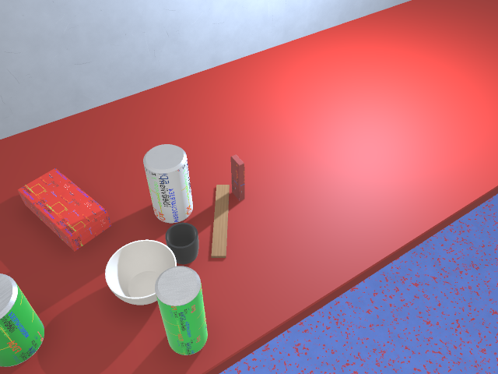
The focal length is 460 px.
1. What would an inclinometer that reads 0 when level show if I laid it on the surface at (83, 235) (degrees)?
Approx. 90 deg
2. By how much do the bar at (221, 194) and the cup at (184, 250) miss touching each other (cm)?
Approx. 2 cm
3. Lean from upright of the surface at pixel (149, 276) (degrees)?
Approx. 90 deg
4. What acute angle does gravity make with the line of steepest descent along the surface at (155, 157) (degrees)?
Approx. 90 deg
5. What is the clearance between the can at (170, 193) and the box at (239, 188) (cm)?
Approx. 7 cm
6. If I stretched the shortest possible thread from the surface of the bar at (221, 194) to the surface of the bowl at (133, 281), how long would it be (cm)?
Approx. 7 cm
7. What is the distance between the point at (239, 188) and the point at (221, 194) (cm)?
Approx. 4 cm
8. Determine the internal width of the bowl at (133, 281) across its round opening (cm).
Approx. 9 cm
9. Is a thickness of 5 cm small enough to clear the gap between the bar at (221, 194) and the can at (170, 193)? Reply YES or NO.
NO
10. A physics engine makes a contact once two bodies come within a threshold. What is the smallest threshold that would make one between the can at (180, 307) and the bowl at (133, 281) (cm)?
Approx. 3 cm
